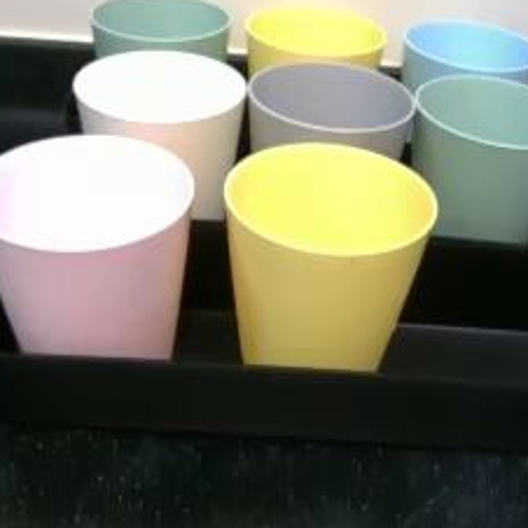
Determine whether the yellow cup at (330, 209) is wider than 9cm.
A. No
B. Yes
A
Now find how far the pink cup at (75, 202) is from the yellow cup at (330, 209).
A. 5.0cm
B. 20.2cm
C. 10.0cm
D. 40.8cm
C
